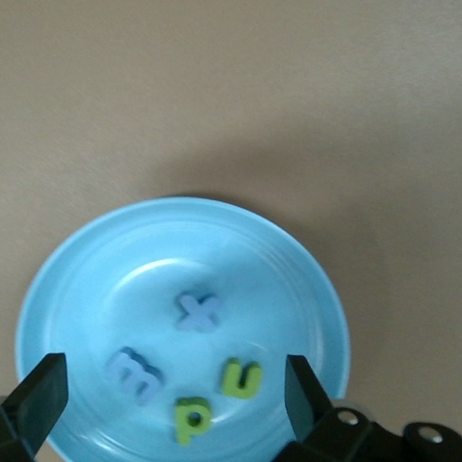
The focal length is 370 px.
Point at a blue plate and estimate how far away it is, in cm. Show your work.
Location: (173, 286)
Endpoints: (17, 329), (346, 329)
Size in the image = 346 - 17 = 329 px
True size ≈ 19.4 cm
Distance from the camera = focal length × true size / size in the image = 370 × 19.4 / 329 = 21.8 cm
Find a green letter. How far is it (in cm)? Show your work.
Location: (192, 413)
Endpoints: (192, 397), (194, 435)
Size in the image = √((194 - 192)² + (435 - 397)²) = 38 px
True size ≈ 2.5 cm
Distance from the camera = focal length × true size / size in the image = 370 × 2.5 / 38 = 24.3 cm
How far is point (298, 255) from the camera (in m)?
0.215
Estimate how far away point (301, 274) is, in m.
0.224
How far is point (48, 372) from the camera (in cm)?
13.3
